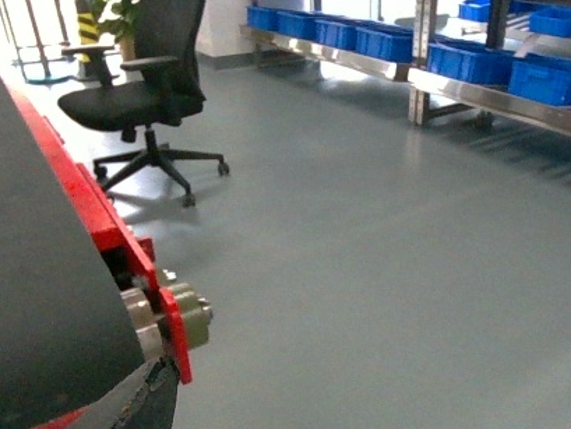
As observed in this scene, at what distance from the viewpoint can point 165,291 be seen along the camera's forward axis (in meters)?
0.519

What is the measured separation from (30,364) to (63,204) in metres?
0.267

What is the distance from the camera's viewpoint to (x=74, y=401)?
47.7 cm

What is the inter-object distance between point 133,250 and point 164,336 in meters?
0.107

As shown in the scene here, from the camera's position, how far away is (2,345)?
0.460 meters

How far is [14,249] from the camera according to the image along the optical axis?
595 millimetres

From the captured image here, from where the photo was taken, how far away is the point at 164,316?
513mm

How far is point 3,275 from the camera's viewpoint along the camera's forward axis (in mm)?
551

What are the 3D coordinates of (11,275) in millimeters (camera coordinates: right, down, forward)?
(-253, 58, 551)

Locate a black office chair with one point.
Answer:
(147, 60)

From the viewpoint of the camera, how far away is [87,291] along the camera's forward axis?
0.522 m

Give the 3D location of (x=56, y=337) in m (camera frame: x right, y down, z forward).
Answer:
(-0.184, 0.101, 0.472)

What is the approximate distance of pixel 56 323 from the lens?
1.584 ft
